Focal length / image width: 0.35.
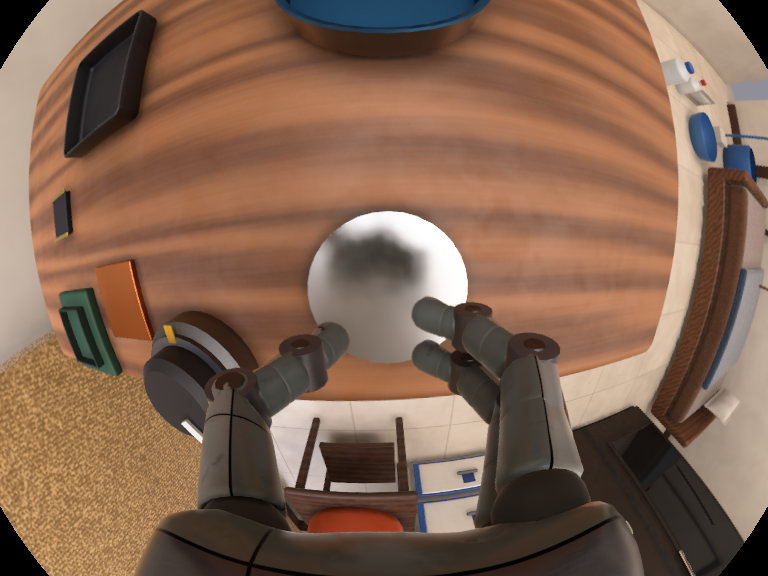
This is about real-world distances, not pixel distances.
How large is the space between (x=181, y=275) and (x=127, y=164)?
0.13m

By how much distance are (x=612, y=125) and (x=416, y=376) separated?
0.29m

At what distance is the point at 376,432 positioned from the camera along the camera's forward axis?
4.132 feet

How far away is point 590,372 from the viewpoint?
1186 mm

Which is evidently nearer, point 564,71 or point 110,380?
point 564,71

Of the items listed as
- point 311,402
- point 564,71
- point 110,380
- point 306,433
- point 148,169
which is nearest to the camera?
point 564,71

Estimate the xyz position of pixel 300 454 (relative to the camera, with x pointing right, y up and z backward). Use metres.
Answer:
(-0.504, -1.005, -1.336)

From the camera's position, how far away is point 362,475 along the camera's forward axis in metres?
1.17

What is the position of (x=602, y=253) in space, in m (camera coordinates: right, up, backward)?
(0.194, 0.031, -0.179)

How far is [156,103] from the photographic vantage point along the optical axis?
0.13 m

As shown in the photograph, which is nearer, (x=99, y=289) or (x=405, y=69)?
(x=405, y=69)

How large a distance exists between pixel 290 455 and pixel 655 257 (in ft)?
5.91

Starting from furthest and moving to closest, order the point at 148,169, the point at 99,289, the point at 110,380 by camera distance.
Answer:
the point at 110,380 → the point at 99,289 → the point at 148,169

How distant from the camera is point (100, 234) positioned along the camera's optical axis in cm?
16.5

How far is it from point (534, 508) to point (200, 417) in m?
0.22

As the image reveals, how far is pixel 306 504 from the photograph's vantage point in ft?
2.58

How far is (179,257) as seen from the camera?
0.581 feet

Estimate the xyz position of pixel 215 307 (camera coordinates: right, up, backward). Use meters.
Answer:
(-0.141, -0.016, -0.191)

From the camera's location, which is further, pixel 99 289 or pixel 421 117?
pixel 99 289

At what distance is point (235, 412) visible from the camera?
61 millimetres

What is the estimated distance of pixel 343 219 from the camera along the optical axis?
0.17 meters

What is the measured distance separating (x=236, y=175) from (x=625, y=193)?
0.33m

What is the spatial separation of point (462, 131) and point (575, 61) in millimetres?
145
